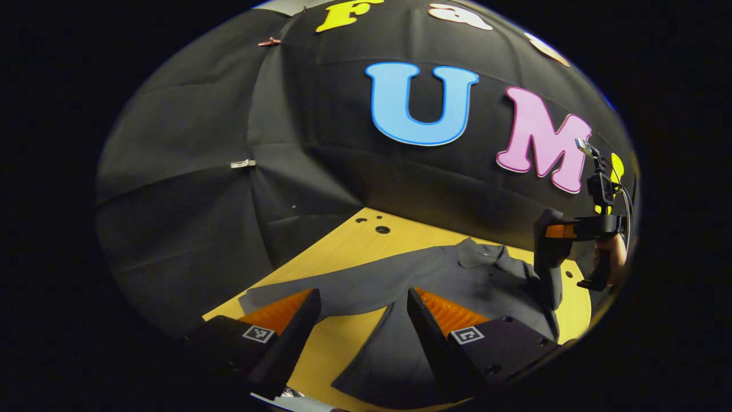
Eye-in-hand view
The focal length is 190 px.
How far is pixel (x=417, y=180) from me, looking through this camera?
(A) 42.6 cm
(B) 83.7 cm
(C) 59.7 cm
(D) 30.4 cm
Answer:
(C) 59.7 cm
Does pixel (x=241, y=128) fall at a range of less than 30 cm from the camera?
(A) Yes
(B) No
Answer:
(B) No
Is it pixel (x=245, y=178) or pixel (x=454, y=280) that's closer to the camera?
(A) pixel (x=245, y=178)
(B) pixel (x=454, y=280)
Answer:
(B) pixel (x=454, y=280)
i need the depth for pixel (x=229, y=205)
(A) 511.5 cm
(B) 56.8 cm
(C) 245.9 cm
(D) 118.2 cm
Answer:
(B) 56.8 cm
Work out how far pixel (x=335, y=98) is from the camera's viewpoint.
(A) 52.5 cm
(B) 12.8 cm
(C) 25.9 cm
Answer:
(A) 52.5 cm
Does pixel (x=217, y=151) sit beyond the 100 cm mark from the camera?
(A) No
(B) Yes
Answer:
(A) No
